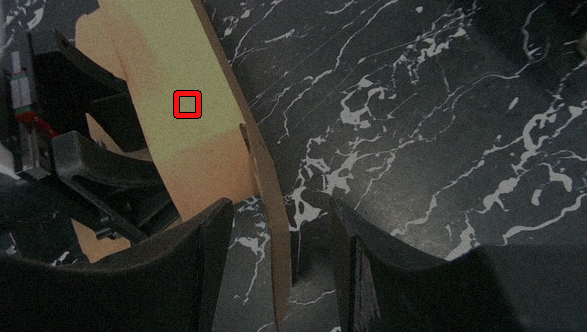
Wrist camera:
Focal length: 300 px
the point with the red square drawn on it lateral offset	left 5cm
